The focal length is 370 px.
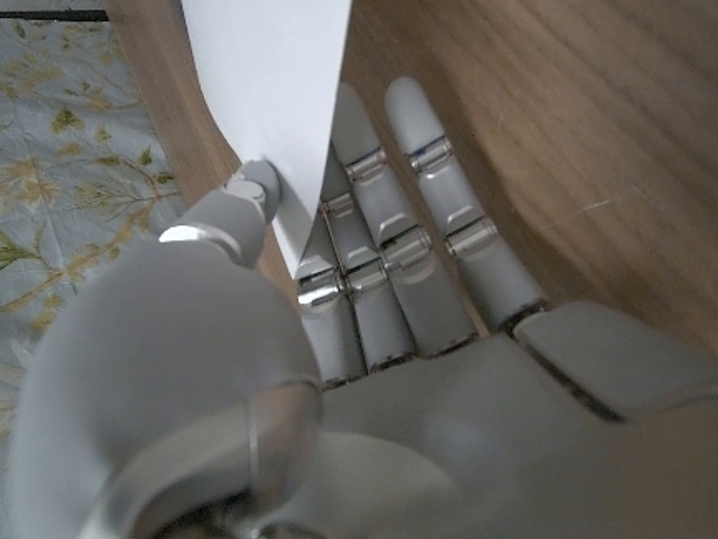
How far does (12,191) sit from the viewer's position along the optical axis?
1.629 ft

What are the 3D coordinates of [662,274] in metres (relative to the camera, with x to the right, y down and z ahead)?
(0.095, 0.001, 0.119)

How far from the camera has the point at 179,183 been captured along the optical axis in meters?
0.579

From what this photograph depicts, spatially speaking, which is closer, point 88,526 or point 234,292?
point 88,526

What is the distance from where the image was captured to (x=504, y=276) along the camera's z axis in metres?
0.105

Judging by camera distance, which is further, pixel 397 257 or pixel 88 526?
pixel 397 257

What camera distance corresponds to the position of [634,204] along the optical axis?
4.73 inches

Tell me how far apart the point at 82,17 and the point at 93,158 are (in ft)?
1.225

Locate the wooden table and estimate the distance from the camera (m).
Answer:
(622,148), 0.119 m

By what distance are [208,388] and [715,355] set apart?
0.143 metres

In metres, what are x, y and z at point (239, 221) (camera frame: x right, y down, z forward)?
(-0.029, -0.011, 0.088)

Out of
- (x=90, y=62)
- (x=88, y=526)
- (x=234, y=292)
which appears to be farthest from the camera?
(x=90, y=62)

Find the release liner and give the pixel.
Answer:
(271, 53)

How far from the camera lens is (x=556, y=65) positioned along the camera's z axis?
0.418 feet

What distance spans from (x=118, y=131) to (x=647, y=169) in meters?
0.725

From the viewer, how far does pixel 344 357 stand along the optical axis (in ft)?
0.356

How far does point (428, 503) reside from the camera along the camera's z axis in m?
0.051

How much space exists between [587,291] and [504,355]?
0.088 meters

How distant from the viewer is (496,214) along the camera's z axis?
6.24 inches
